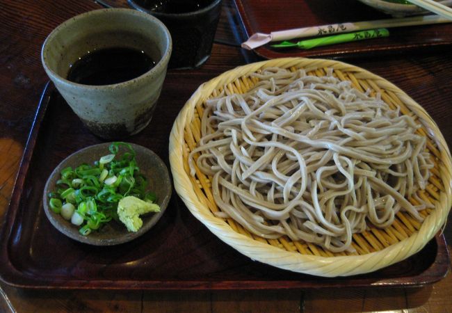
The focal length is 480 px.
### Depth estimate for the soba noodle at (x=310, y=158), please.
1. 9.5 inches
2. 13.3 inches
2. 13.3 inches

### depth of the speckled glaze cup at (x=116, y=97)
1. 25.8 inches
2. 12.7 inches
2. 12.7 inches

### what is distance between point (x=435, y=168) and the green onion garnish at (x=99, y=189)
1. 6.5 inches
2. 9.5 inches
2. 9.5 inches

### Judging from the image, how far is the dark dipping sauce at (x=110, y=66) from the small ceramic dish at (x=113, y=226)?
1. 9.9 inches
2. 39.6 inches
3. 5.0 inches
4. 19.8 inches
3. 5.0 inches

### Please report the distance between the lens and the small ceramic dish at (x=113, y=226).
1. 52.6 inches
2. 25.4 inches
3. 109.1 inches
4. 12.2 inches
4. 12.2 inches

